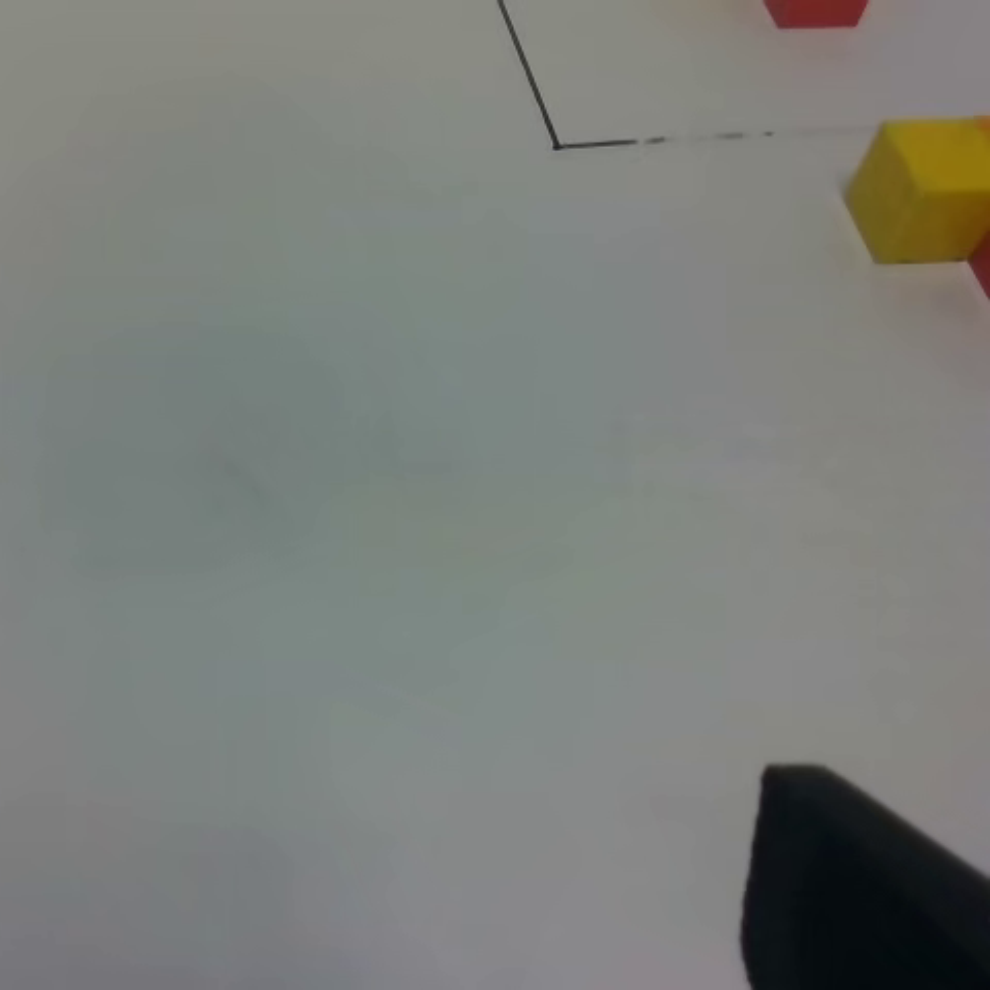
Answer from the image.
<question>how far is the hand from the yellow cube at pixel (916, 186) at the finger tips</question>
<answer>42.7 cm</answer>
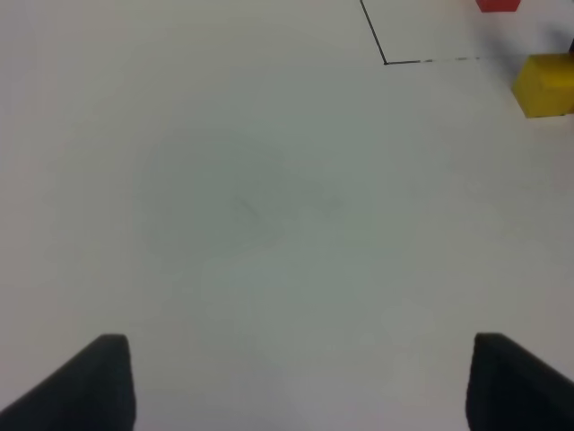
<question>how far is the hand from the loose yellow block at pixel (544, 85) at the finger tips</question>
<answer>42.5 cm</answer>
